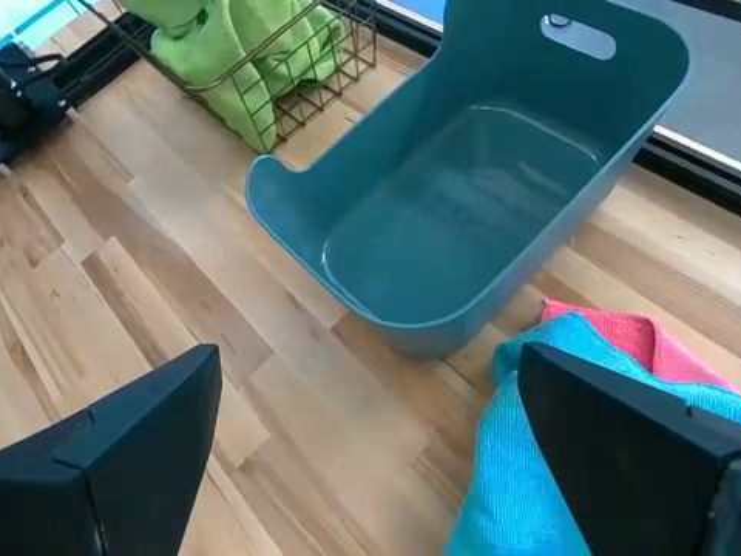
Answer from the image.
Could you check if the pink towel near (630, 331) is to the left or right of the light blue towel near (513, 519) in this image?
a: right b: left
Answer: a
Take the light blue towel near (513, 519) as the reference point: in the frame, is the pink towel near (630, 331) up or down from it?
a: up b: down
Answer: a
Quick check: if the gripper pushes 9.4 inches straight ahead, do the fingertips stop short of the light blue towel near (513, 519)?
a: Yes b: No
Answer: b
